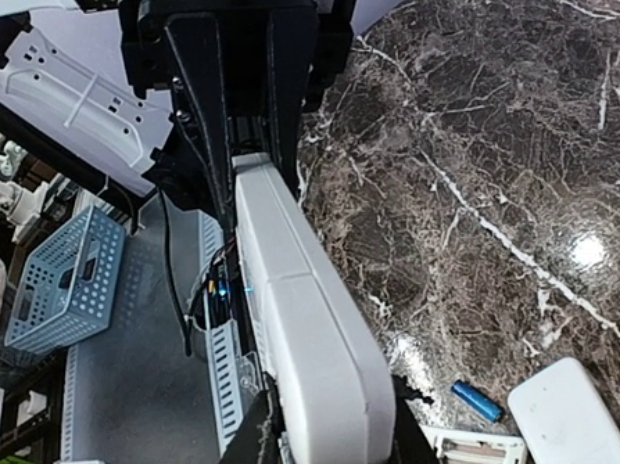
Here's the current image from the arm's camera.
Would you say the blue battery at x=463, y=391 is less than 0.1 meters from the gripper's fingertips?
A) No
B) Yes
A)
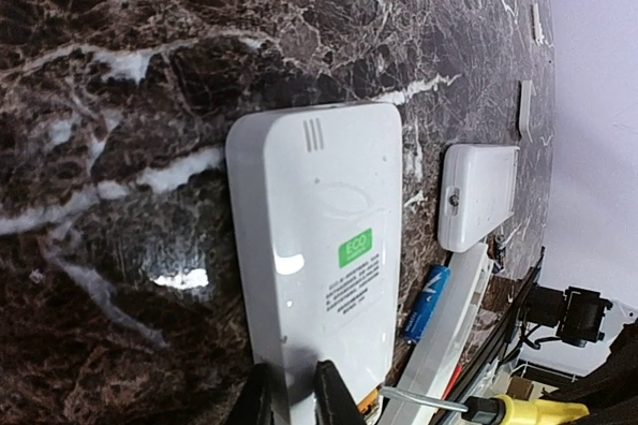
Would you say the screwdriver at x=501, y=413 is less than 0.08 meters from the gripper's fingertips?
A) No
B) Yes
A)
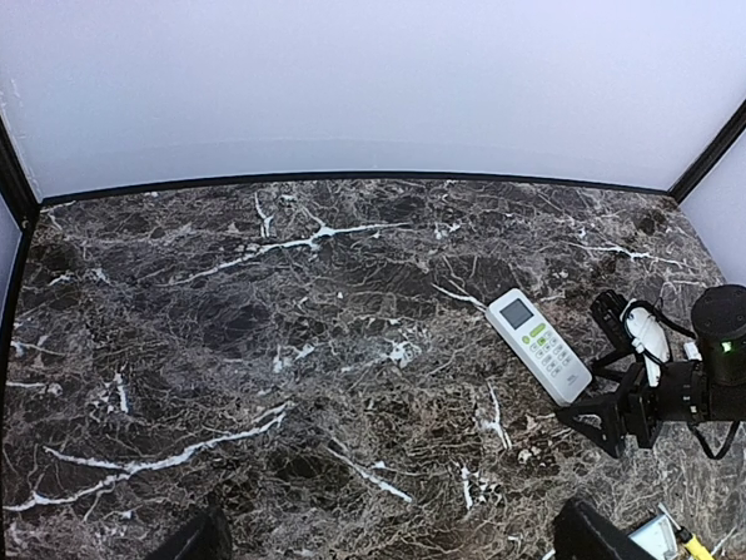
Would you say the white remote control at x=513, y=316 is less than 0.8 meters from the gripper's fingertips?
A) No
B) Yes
B)
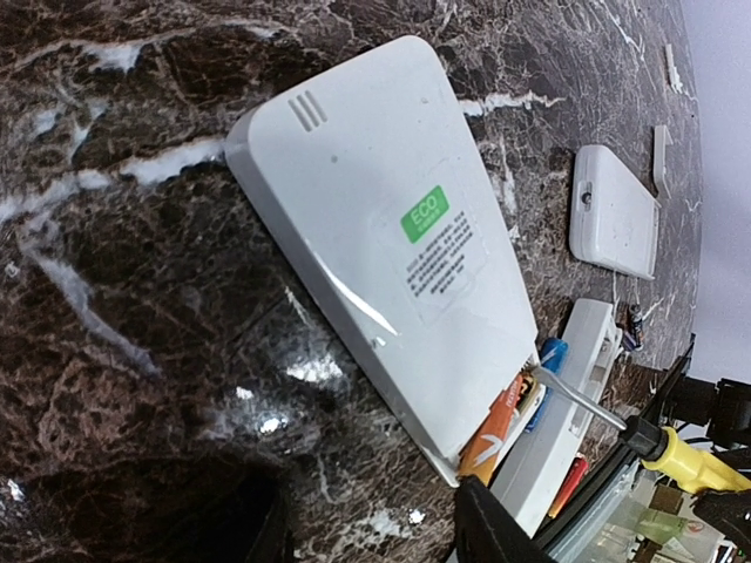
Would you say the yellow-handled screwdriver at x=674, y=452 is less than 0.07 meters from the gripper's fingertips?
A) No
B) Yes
A)
